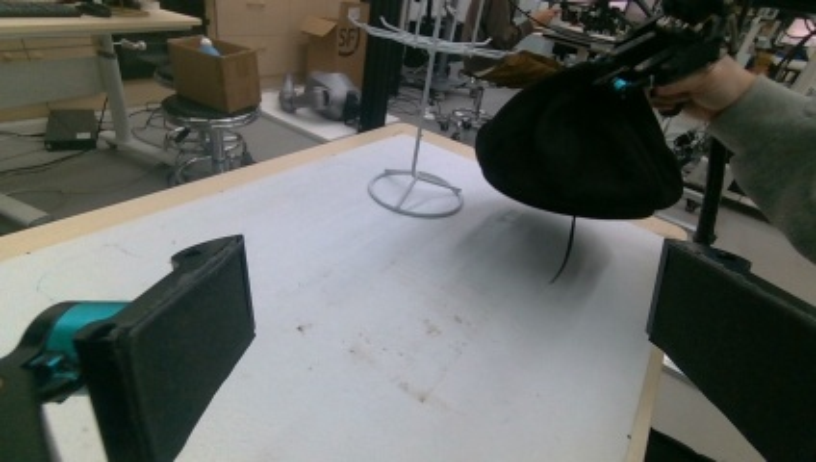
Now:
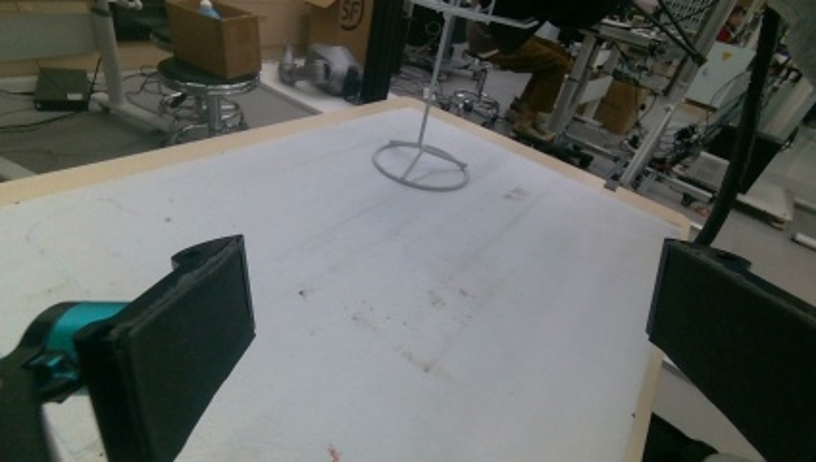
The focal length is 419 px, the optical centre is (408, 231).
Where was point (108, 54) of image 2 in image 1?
[114, 94]
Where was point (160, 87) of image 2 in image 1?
[165, 122]
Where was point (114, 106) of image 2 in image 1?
[121, 143]
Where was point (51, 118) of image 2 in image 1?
[60, 158]
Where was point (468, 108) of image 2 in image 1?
[467, 126]
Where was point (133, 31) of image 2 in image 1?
[138, 68]
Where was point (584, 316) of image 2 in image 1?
[578, 337]
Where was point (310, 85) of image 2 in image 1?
[311, 112]
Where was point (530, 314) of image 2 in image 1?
[524, 338]
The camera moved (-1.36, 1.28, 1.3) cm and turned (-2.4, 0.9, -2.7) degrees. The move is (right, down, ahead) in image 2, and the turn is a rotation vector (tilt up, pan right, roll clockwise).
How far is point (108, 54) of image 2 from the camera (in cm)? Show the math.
In image 1: (114, 94)
Lens distortion: small
Corrected for the turn = (114, 94) rotated by (2.4, -0.9, 2.7) degrees = (107, 58)
Shift in y = 58 - 54 = 4 px, too small to triangulate
Depth by eye ≈ 175.8 cm
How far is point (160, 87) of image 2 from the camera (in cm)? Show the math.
In image 1: (165, 122)
Lens distortion: small
Corrected for the turn = (165, 122) rotated by (2.4, -0.9, 2.7) degrees = (159, 90)
Shift in y = 90 - 87 = 3 px, too small to triangulate
Depth by eye ≈ 222.2 cm
